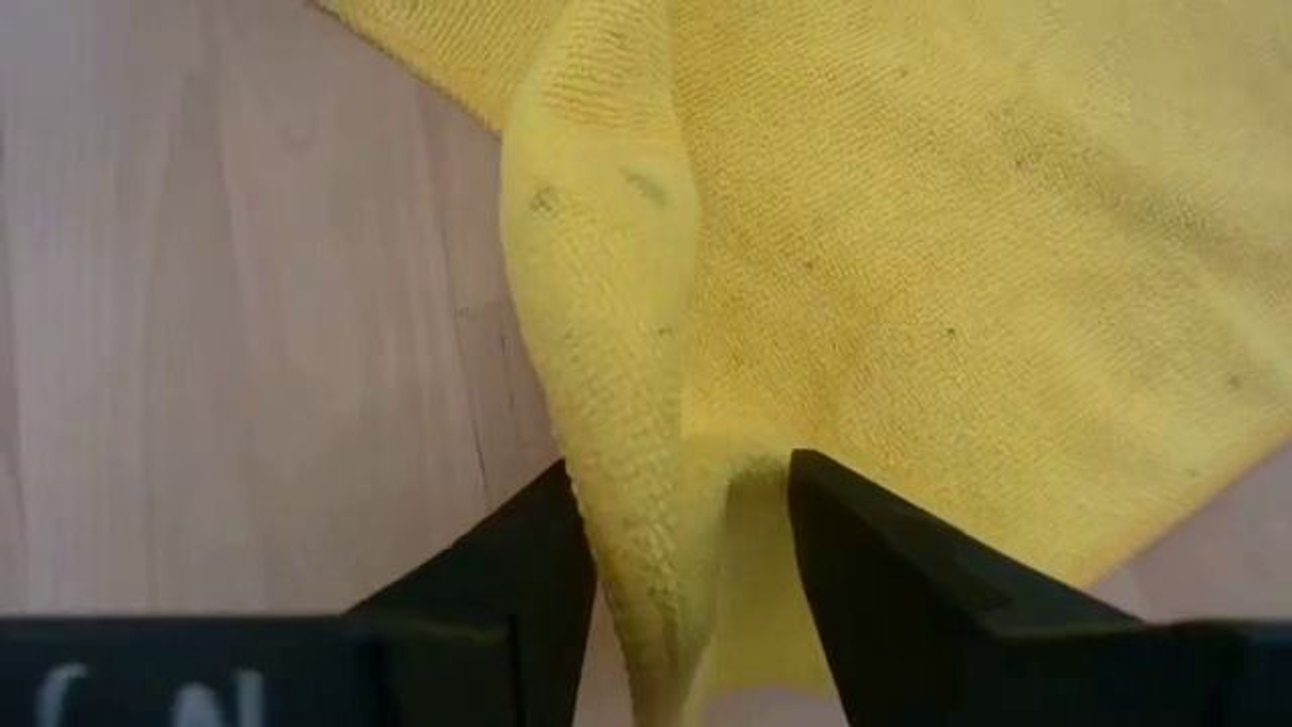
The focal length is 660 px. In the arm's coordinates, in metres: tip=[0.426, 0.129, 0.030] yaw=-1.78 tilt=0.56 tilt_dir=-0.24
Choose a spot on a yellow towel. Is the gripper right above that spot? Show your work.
Yellow towel: at (899, 221)
Spot straight below the gripper: (688, 482)
Gap right in the picture ≈ 0.052 m
Gap up in the picture ≈ 0.062 m
Picture right, in the arm's axes = (cos(yaw), sin(yaw)) = (cos(-1.78), sin(-1.78)) = (-0.208, -0.978)
Picture up, in the arm's axes = (-sin(yaw), cos(yaw)) = (0.978, -0.208)
Move = gap right × picture right + gap up × picture up = 0.052 × (-0.208, -0.978) + 0.062 × (0.978, -0.208) = (0.050, -0.064) m
Goal = tip + move = (0.426, 0.129) + (0.050, -0.064) = (0.476, 0.065) m
Length of the move = √(0.050² + (-0.064)²) = 0.081 m
Lined up (within 0.02 m)? 0.081 ≥ 0.02, so no
